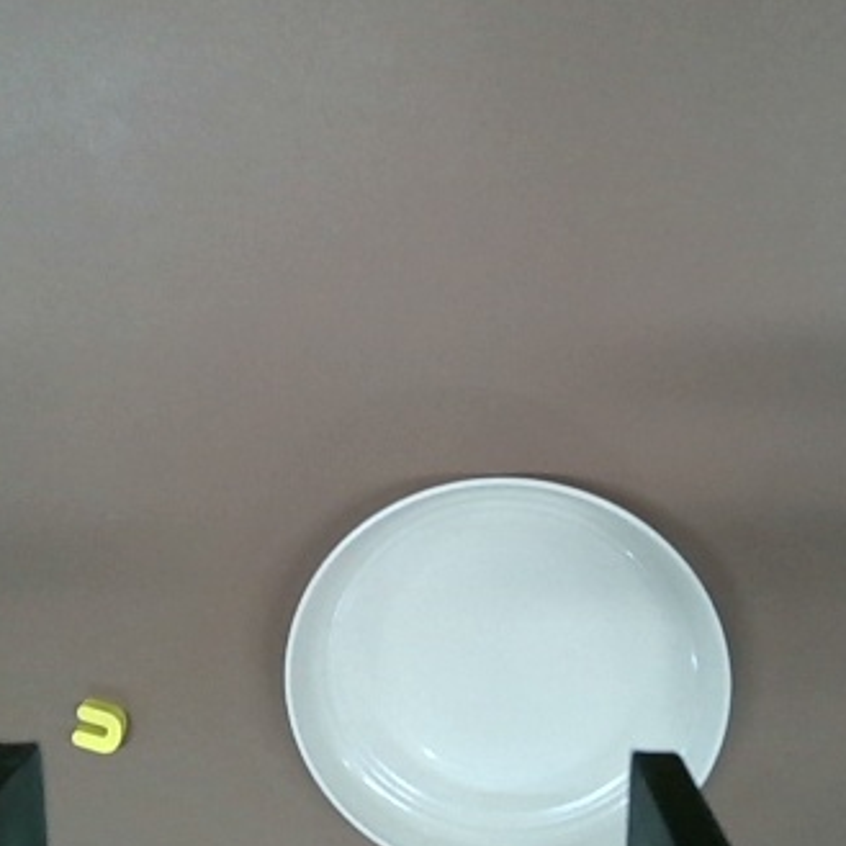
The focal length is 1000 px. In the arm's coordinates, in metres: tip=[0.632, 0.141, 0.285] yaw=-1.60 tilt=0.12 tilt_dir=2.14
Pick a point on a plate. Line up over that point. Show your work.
Plate: pixel (502, 636)
Spot straight below the gripper: (445, 425)
Gap right in the picture ≈ 0.026 m
Gap up in the picture ≈ -0.099 m
Picture right, in the arm's axes = (cos(yaw), sin(yaw)) = (cos(-1.60), sin(-1.60)) = (-0.029, -1.000)
Picture up, in the arm's axes = (-sin(yaw), cos(yaw)) = (1.000, -0.029)
Move = gap right × picture right + gap up × picture up = 0.026 × (-0.029, -1.000) + (-0.099) × (1.000, -0.029) = (-0.100, -0.023) m
Goal = tip + move = (0.632, 0.141) + (-0.100, -0.023) = (0.532, 0.118) m
Distance to move = √((-0.100)² + (-0.023)²) = 0.103 m
Lined up to begin with (within 0.02 m)? 0.103 ≥ 0.02, so no
